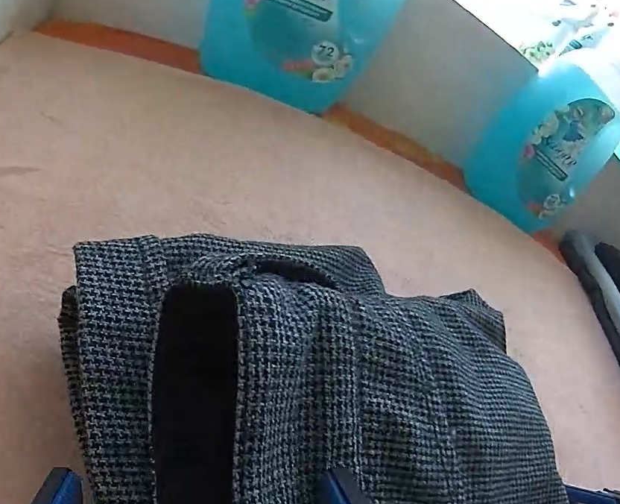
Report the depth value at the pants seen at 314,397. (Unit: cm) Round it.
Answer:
About 12 centimetres from the camera.
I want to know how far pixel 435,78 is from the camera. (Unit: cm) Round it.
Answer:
Roughly 50 centimetres from the viewpoint.
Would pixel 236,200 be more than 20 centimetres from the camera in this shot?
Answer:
Yes
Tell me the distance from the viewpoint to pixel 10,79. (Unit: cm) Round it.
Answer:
Maybe 25 centimetres.
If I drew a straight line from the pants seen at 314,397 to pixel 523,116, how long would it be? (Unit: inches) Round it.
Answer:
I'd say 19 inches.
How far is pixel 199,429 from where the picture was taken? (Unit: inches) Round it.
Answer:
Around 4 inches.
